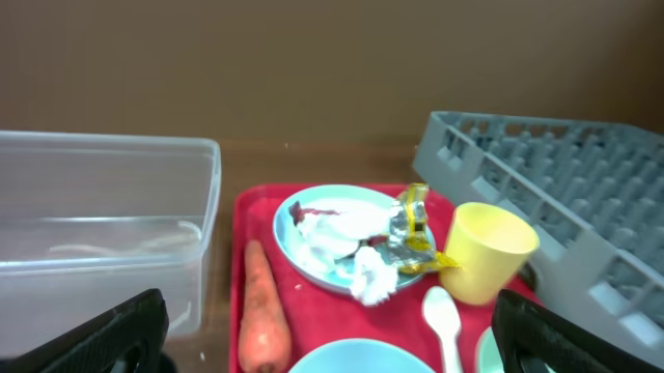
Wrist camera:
### Measure the straight-line distance from the surface at (39, 50) to the surface at (36, 174).
(a) 0.256 m
(b) 0.516 m
a

### What distance is the surface at (260, 189) from the camera at?
(a) 0.178 m
(b) 0.441 m
(c) 0.281 m
b

### Looking at this photo, what's the depth of the surface at (39, 50)?
(a) 0.221 m
(b) 2.123 m
(c) 0.470 m
(d) 0.998 m
c

### 1 m — is the surface at (441, 36) closer than that to the camera?
(a) Yes
(b) No
a

### The surface at (580, 173) further away than the surface at (317, 232)?
(a) Yes
(b) No
a

### Is the surface at (36, 174) located more distant from the camera compared to the surface at (296, 52)?
(a) No
(b) Yes
a

### What distance separates the surface at (580, 173) from the surface at (441, 36)?
(a) 0.730 m
(b) 0.337 m
b

